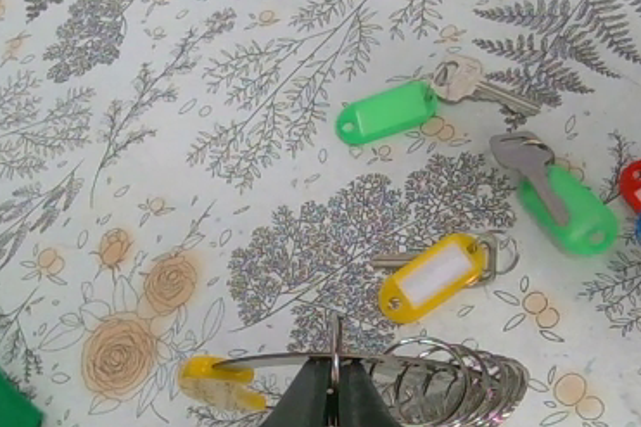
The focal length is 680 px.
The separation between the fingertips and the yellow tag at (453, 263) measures 13.7 centimetres.
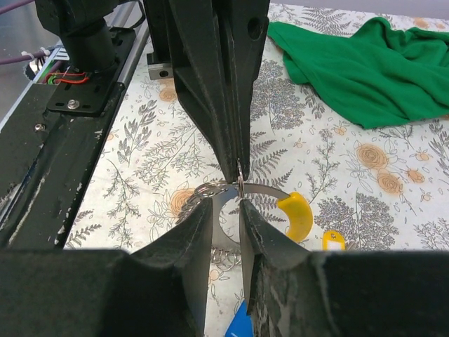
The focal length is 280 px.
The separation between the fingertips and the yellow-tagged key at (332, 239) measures 17.7 centimetres.
